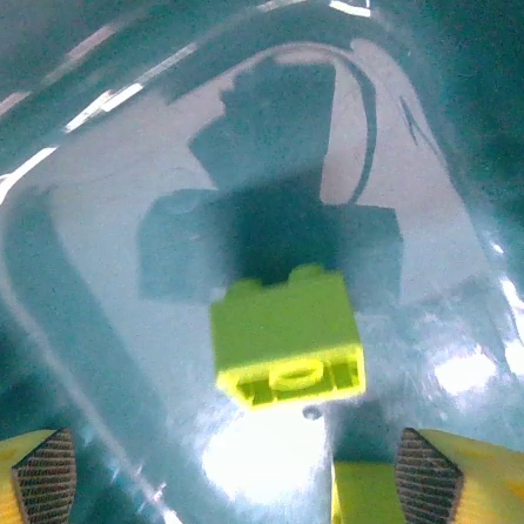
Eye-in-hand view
Q: Which way, and how far, should the hand shift sideways to be centered on the light green lego? Measure in centimeters. Tell me briefly.
A: 1.2 cm right, roughly.
Q: What is the forward (approach-axis) distance from the jaw tips to the light green lego? Measure in centimeters. Tell me briefly.
A: Approximately 1.7 cm.
